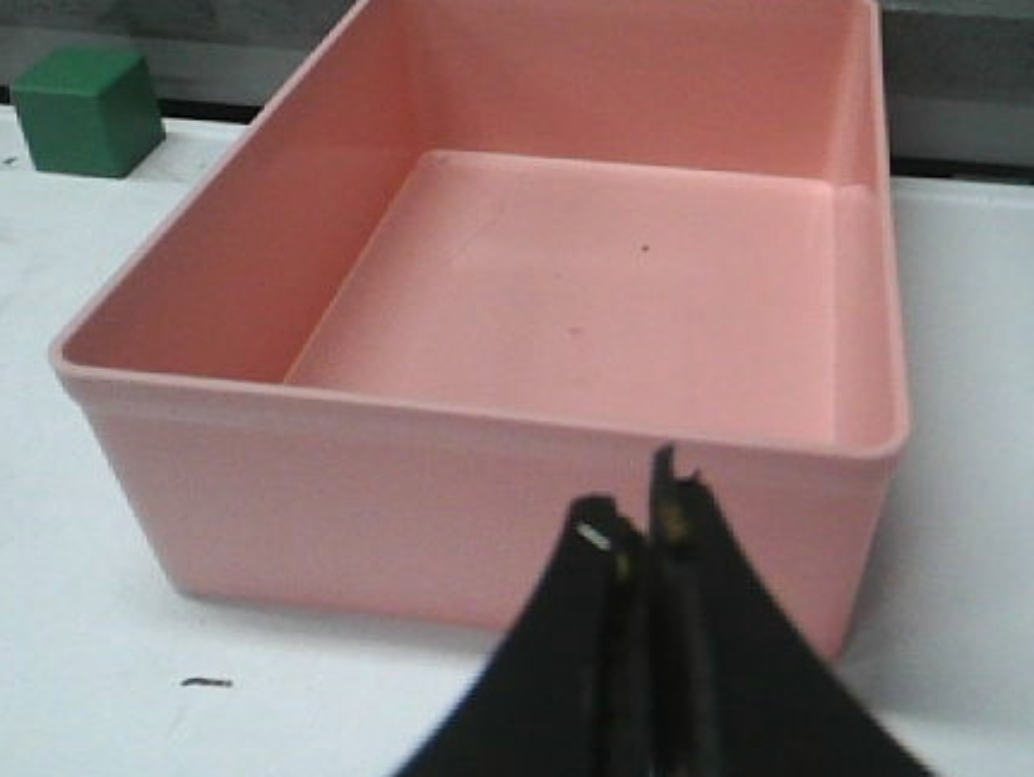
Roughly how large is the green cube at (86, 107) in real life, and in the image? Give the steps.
True span ≈ 7.0 cm
Opposite edges: (69, 48), (106, 175)
Span in the image = √((106 - 69)² + (175 - 48)²) = 132 px
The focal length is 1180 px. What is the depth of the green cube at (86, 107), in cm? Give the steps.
Depth = focal length × true span / span in the image = 1180 × 7.0 / 132 = 62.6 cm
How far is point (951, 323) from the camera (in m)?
0.52
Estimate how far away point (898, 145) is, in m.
0.62
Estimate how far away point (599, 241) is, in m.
0.56
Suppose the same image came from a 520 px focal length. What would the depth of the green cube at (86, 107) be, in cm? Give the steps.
Depth = focal length × true span / span in the image = 520 × 7.0 / 132 = 27.6 cm
